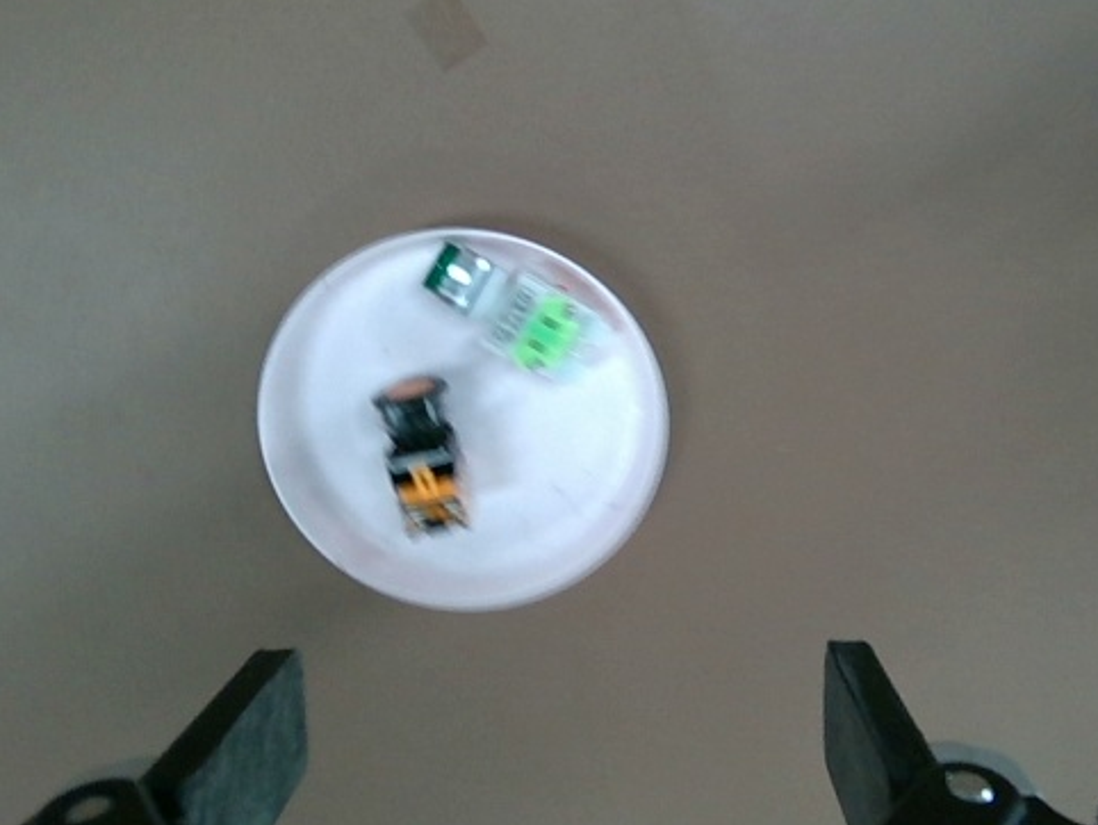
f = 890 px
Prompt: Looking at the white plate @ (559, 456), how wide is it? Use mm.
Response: about 187 mm

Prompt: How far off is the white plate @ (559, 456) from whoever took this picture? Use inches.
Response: about 17 in

